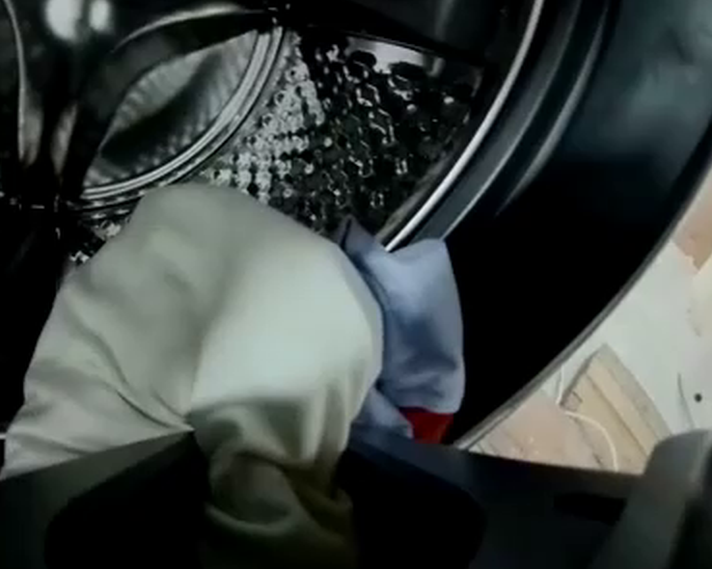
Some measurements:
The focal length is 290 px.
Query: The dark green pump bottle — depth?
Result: I can't answer that: there isn't a dark green pump bottle in the photo.
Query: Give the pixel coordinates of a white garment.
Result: (213, 323)
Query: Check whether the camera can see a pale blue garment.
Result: yep
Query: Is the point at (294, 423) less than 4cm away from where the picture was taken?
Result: nope
